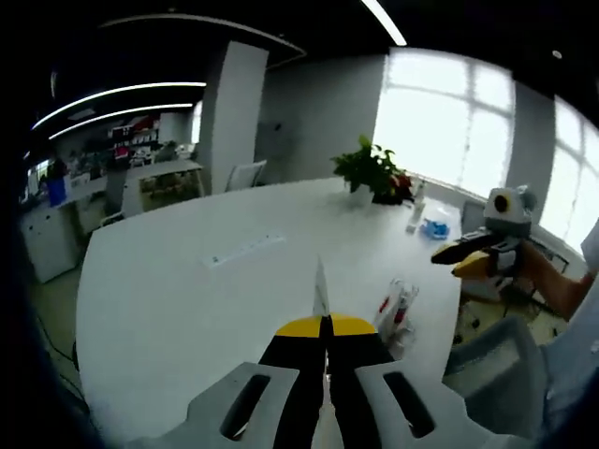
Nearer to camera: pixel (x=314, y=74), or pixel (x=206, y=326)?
Should be pixel (x=206, y=326).
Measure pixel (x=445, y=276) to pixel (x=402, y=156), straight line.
The distance is about 194.1cm.
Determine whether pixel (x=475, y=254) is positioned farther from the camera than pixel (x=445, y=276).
No.
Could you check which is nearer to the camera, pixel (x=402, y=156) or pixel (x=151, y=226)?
Pixel (x=151, y=226) is nearer the lens.
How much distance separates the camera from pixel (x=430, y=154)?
The camera is 190.7cm from pixel (x=430, y=154).
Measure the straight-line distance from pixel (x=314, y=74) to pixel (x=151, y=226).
290.1cm
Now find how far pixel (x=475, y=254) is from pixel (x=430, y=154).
I'd say 224.2cm.
